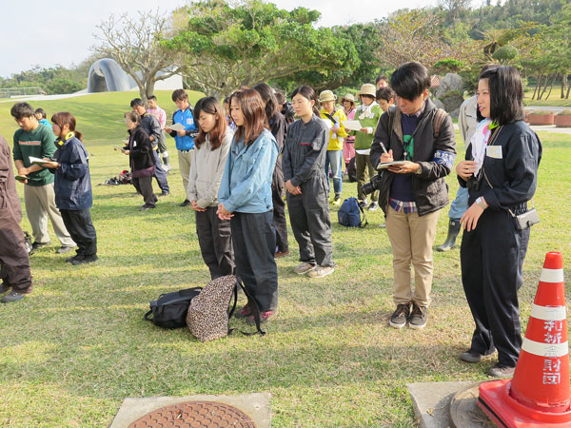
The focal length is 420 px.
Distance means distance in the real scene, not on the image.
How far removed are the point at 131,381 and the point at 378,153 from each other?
2.37 metres

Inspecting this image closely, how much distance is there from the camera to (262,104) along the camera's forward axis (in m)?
3.26

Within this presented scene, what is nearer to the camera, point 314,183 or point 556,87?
point 314,183

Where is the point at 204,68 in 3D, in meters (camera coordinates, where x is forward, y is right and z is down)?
(27.23, -5.33, -9.50)

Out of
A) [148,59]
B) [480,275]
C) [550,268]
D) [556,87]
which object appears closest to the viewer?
[550,268]

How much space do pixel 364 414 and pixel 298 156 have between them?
2564mm

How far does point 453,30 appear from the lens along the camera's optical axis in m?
51.7

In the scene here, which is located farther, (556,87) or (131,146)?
(556,87)

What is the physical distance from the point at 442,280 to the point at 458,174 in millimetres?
1696

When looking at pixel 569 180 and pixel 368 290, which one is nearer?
pixel 368 290

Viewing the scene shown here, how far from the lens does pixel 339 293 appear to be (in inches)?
156

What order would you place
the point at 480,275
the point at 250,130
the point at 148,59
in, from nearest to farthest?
the point at 480,275, the point at 250,130, the point at 148,59

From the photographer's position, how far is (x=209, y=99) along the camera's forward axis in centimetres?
359

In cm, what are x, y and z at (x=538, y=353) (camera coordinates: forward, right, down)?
(210, 127, 70)

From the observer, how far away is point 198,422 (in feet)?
7.66

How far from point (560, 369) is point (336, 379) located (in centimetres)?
125

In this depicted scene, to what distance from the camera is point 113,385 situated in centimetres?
272

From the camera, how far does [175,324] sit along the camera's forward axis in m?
3.41

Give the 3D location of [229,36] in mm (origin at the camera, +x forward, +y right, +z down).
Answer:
(21422, -2866, -9138)

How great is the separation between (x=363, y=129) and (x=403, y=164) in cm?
331

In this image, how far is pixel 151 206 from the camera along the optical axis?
7.43 m

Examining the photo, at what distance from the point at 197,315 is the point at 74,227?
8.22 feet

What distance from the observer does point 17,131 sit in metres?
5.05
